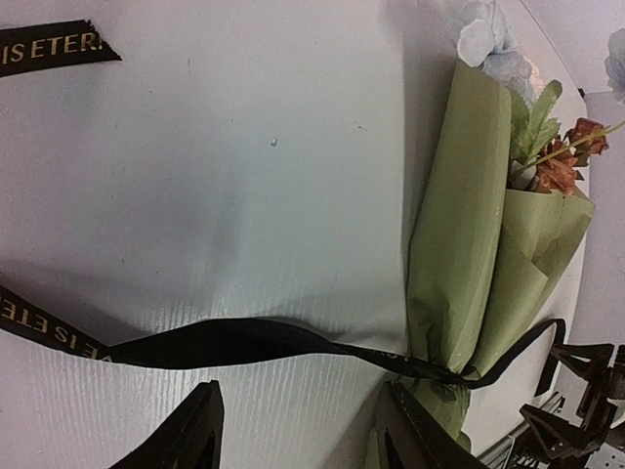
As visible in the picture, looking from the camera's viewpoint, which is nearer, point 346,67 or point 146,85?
point 146,85

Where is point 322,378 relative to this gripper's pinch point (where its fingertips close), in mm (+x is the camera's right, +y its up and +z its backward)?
(12, -46, -109)

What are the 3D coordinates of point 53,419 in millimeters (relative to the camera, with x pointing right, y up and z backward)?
(-131, -100, -119)

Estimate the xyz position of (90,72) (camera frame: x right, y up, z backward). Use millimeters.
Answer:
(-100, 73, -122)

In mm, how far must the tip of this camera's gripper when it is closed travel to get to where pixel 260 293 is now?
87

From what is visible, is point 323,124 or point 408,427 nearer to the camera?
point 408,427

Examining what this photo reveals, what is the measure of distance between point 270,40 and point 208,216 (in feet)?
0.343

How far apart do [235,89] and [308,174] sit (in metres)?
0.062

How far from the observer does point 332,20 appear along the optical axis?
7.38 inches

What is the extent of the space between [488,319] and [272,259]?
0.547 ft

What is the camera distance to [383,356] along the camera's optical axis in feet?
0.710

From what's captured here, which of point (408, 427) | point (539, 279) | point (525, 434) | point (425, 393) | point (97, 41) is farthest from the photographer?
point (525, 434)

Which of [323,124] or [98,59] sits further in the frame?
[323,124]

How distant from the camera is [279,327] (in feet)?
0.593

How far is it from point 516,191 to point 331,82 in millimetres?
147

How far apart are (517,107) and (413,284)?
151 millimetres

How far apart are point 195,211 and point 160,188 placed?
0.021 meters

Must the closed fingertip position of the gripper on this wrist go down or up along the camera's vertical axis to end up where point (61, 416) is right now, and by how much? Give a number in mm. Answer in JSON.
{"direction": "down", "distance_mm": 46}

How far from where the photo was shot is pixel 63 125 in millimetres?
119

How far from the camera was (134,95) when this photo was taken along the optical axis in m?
0.135

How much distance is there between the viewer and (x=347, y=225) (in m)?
0.203

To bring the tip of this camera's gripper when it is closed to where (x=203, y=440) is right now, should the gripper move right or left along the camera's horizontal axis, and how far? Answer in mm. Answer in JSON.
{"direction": "left", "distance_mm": 28}

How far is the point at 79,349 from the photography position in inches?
4.82

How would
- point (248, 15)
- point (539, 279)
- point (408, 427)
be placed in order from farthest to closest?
point (539, 279) > point (248, 15) > point (408, 427)

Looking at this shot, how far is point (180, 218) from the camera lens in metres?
0.152

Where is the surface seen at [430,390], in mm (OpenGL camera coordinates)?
(96, -123, -221)

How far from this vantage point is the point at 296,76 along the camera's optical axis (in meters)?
0.178
